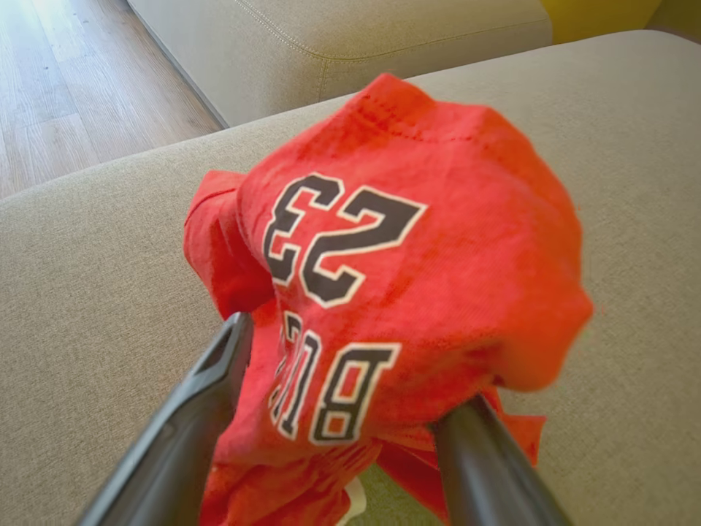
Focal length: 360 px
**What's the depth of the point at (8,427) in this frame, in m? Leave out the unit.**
0.158

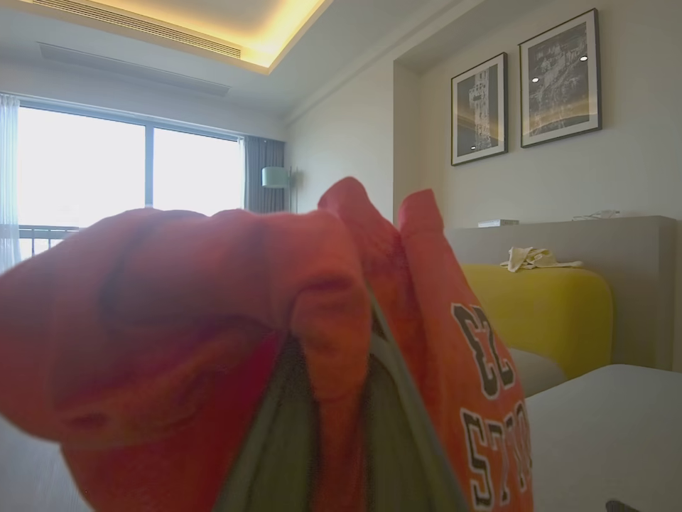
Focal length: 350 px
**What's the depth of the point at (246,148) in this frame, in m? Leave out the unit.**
3.434

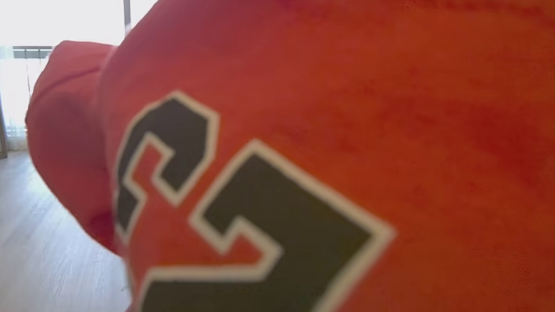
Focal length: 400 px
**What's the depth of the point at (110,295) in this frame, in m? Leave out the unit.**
1.175

